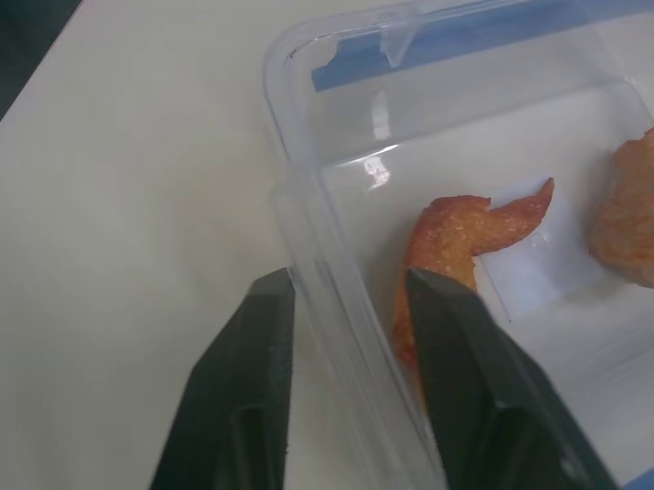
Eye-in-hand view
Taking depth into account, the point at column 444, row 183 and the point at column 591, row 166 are 7 cm apart.
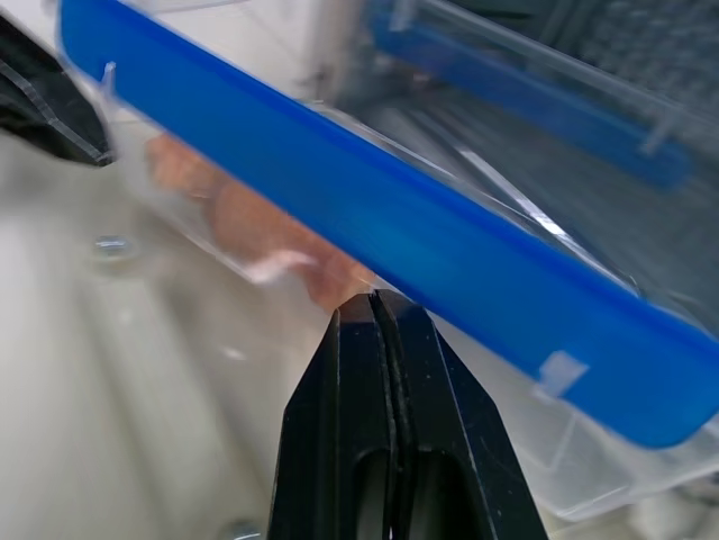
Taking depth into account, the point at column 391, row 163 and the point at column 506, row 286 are 3 cm apart.
